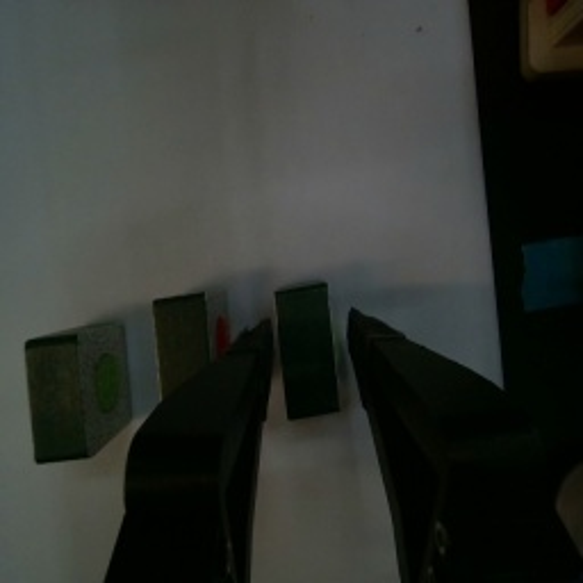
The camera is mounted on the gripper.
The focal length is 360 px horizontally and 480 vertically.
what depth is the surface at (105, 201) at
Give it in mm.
169 millimetres
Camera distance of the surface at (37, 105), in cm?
16.7 centimetres
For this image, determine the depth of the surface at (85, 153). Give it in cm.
16.9 centimetres
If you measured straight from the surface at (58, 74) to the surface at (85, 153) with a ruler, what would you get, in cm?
3.1 centimetres
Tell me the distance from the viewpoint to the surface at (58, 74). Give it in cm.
16.7 centimetres
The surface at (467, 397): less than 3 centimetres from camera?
no
